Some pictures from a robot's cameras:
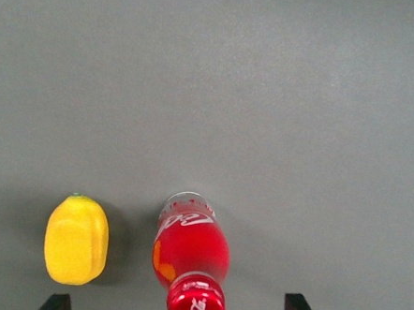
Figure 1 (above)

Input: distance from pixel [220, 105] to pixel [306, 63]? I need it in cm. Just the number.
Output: 8.8
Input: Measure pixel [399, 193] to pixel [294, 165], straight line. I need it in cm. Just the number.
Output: 11.2
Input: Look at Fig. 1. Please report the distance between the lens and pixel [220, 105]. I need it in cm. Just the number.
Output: 33.2
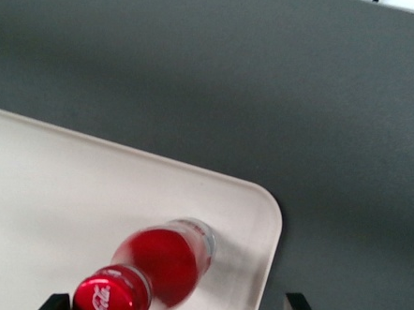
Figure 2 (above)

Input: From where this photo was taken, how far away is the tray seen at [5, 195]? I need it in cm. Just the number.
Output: 33.6
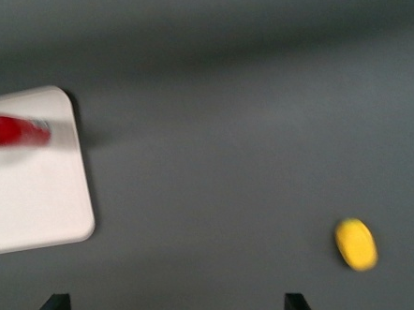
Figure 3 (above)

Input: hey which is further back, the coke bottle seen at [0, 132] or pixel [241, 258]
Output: pixel [241, 258]
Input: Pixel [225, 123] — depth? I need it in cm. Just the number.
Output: 60.4
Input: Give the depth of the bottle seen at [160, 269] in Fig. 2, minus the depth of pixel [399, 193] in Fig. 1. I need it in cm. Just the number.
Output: -17.5
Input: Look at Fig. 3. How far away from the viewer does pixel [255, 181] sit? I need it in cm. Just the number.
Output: 60.5
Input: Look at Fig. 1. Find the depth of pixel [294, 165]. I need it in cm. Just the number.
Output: 34.4
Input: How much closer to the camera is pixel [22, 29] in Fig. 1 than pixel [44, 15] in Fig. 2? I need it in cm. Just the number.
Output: 4.9
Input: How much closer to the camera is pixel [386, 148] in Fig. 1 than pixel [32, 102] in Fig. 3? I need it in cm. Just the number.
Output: 26.4
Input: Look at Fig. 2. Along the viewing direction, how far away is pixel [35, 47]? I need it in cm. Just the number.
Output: 35.3
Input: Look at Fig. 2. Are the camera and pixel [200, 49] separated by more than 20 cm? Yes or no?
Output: yes
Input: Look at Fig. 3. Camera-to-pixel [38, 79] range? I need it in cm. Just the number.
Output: 61.6
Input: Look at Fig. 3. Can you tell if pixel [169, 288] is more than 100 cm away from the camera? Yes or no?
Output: no
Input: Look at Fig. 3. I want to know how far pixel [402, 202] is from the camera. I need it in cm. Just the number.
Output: 59.5
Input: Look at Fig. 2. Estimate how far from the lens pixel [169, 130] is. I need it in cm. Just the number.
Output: 33.1
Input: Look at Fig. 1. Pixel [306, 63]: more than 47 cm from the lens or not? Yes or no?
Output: no
